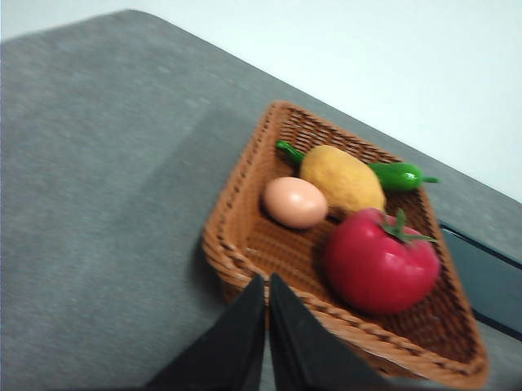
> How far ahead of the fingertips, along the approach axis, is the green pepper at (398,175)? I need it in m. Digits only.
0.275
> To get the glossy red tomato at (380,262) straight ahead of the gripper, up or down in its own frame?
down
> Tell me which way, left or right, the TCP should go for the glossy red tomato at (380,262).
right
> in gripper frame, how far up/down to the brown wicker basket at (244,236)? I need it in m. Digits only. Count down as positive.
0.061
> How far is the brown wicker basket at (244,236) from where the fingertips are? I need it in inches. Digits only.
6.6
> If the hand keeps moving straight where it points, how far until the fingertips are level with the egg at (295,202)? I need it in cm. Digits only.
18.5
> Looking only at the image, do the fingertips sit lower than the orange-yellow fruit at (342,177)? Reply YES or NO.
YES
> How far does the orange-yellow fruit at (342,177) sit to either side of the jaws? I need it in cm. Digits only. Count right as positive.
6.9
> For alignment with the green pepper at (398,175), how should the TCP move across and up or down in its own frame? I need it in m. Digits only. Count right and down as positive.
0.139, 0.048
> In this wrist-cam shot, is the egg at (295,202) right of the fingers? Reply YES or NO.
YES
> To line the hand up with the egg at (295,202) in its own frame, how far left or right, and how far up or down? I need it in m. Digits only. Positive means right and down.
0.023, 0.043
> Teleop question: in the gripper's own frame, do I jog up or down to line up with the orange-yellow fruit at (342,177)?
down
